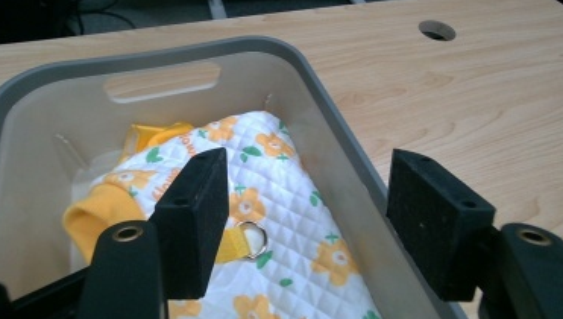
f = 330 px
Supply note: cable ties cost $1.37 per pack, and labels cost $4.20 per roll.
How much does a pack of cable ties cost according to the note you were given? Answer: $1.37 per pack.
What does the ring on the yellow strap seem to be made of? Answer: Shiny metal.
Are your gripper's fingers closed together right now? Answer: No, they're apart.
Any idea how far the grey bin seen at column 53, row 70 is from the quilted cloth seen at column 290, row 224? No need to be exact. Answer: Looks like 0.18 m.
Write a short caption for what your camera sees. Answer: A floral quilted cloth with yellow trim lies in a plastic bin on a wooden-looking table.
